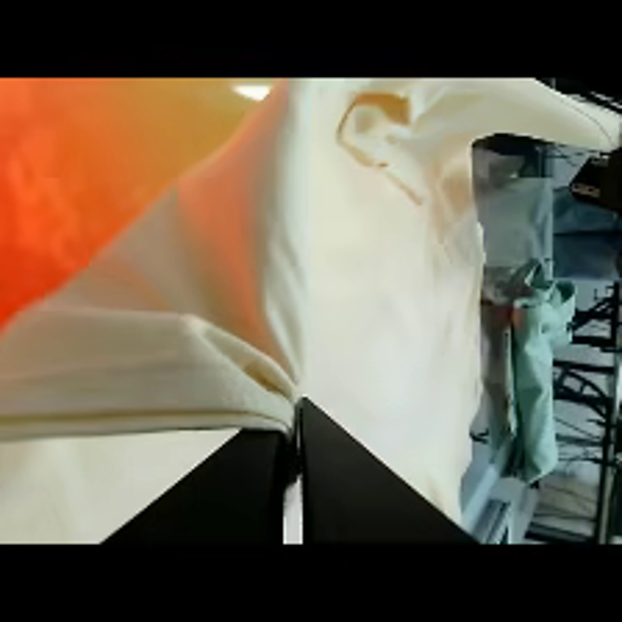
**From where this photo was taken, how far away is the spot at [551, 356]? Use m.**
Roughly 0.971 m

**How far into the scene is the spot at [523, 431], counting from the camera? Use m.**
Roughly 0.979 m

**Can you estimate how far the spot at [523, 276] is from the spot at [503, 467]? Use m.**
Roughly 0.275 m

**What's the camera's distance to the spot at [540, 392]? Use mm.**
Roughly 950 mm

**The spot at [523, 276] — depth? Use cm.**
Roughly 93.9 cm

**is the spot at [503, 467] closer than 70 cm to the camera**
No

